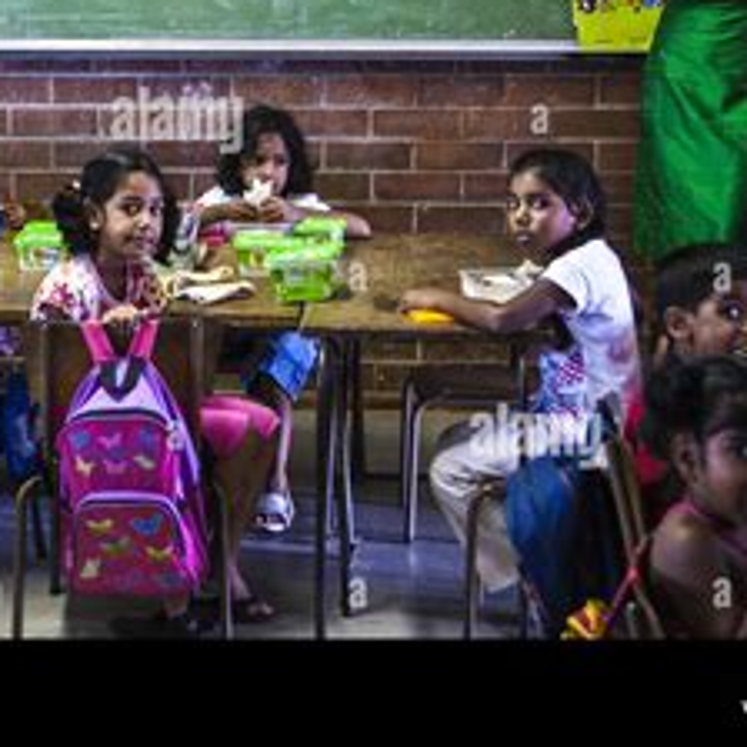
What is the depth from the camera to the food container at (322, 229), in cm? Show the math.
Edge pixels: (292, 227), (346, 232)
Actual span across the view ≈ 12.3 cm
Span in pixels = √((346 − 292)² + (232 − 227)²) = 54 px
Focal length ≈ 2450 px
Depth = focal length × actual span / span in pixels = 2450 × 12.3 / 54 = 558.1 cm
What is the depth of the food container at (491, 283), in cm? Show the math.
Edge pixels: (459, 283), (532, 281)
Actual span across the view ≈ 15.2 cm
Span in pixels = √((532 − 459)² + (283 − 281)²) = 73 px
Depth = focal length × actual span / span in pixels = 2450 × 15.2 / 73 = 510.1 cm
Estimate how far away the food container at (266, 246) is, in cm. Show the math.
Edge pixels: (230, 245), (300, 245)
Actual span across the view ≈ 15.5 cm
Span in pixels = 300 − 230 = 70 px
Depth = focal length × actual span / span in pixels = 2450 × 15.5 / 70 = 542.5 cm
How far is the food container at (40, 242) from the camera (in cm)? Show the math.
Edge pixels: (12, 245), (64, 245)
Actual span across the view ≈ 11.4 cm
Span in pixels = 64 − 12 = 52 px
Depth = focal length × actual span / span in pixels = 2450 × 11.4 / 52 = 537.1 cm
